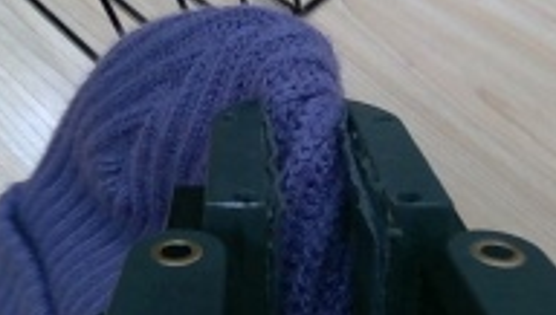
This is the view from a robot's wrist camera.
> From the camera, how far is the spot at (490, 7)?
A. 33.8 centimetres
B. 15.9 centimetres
A.
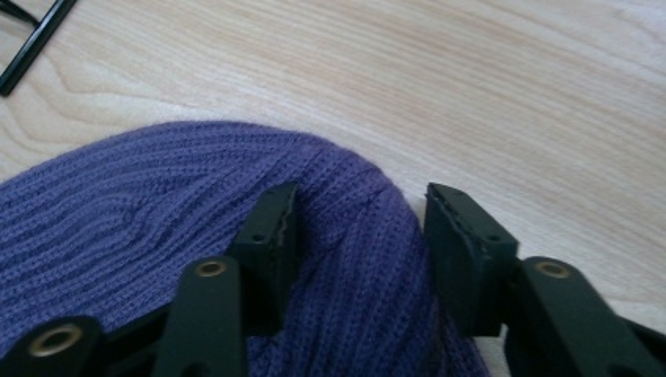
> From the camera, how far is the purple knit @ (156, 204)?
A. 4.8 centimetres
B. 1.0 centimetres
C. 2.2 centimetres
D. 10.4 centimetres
D.
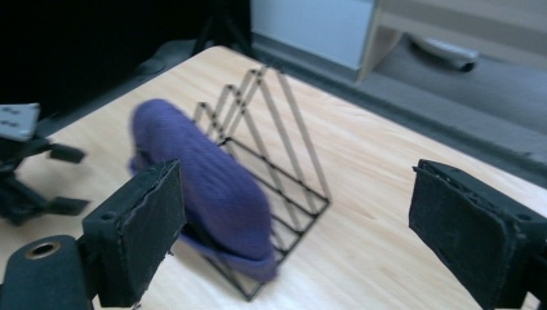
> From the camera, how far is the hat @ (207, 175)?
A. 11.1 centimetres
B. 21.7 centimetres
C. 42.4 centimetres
B.
